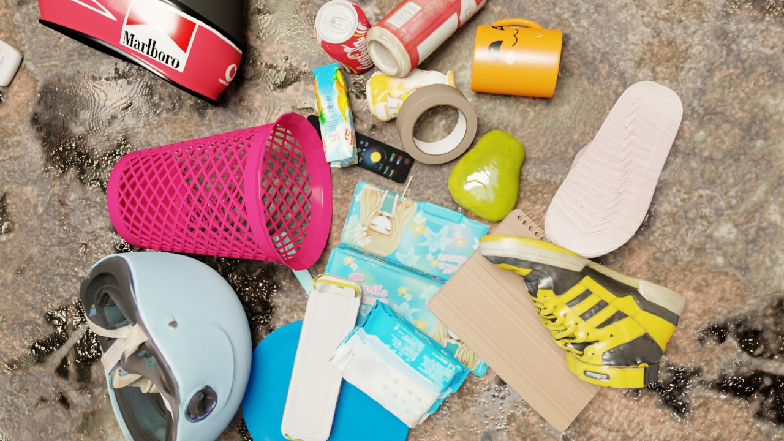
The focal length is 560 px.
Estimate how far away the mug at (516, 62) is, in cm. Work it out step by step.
Edges: (472, 58), (560, 57)
Actual span parallel to the image plane ≈ 10.6 cm
Apparent span = sqrt((560 - 472)^2 + (58 - 57)^2) = 88 px
Distance from the camera = focal length * actual span / apparent span = 560 * 10.6 / 88 = 67.5 cm
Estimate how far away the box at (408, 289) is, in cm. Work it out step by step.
Edges: (360, 181), (483, 375)
Actual span parallel to the image plane ≈ 28.1 cm
Apparent span = sqrt((483 - 360)^2 + (375 - 181)^2) = 230 px
Distance from the camera = focal length * actual span / apparent span = 560 * 28.1 / 230 = 68.4 cm
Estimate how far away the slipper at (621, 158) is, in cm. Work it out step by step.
Edges: (661, 84), (577, 253)
Actual span parallel to the image plane ≈ 22.0 cm
Apparent span = sqrt((661 - 577)^2 + (253 - 84)^2) = 189 px
Distance from the camera = focal length * actual span / apparent span = 560 * 22.0 / 189 = 65.2 cm
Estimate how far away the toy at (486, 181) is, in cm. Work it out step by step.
Edges: (492, 130), (491, 221)
Actual span parallel to the image plane ≈ 11.1 cm
Apparent span = sqrt((492 - 491)^2 + (221 - 130)^2) = 91 px
Distance from the camera = focal length * actual span / apparent span = 560 * 11.1 / 91 = 68.3 cm
